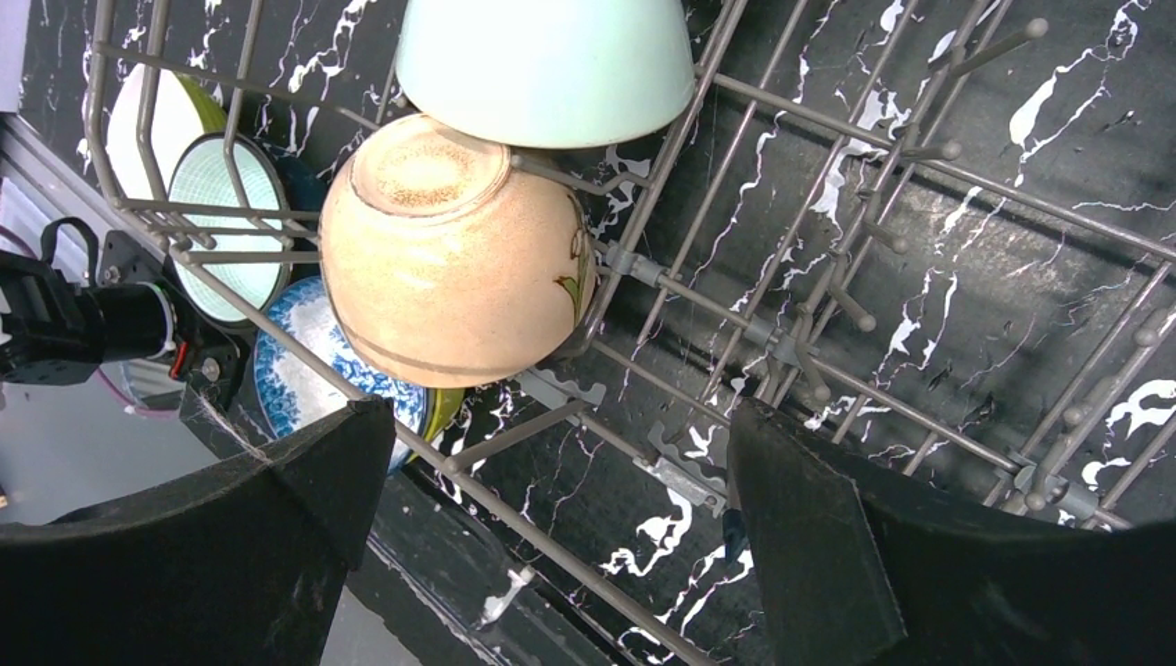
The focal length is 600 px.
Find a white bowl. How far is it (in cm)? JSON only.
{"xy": [537, 72], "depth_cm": 19.9}
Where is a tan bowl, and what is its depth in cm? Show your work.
Pixel: (459, 267)
Edge pixels: (324, 214), (583, 311)
Size in the image = sqrt((583 - 324)^2 + (311 - 214)^2) = 277 px
True size ≈ 10.3 cm
Depth = focal length * true size / size in the image = 600 * 10.3 / 277 = 22.3 cm
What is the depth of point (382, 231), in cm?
20.5
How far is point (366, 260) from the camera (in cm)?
20.8
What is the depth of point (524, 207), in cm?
21.4
